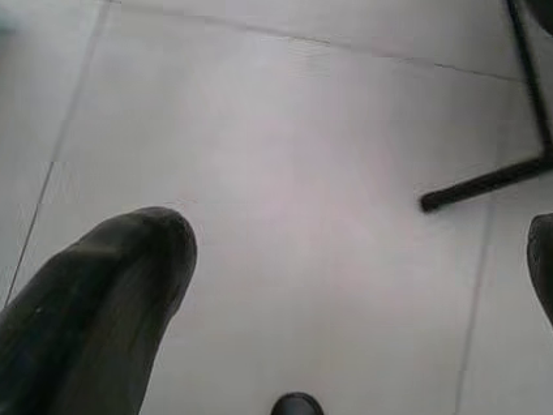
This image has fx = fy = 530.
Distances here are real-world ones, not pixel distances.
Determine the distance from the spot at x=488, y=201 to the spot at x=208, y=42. 42.4 cm
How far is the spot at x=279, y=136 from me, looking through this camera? 68.4 cm
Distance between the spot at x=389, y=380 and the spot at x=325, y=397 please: 7.9 cm
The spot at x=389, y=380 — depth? 63.6 cm
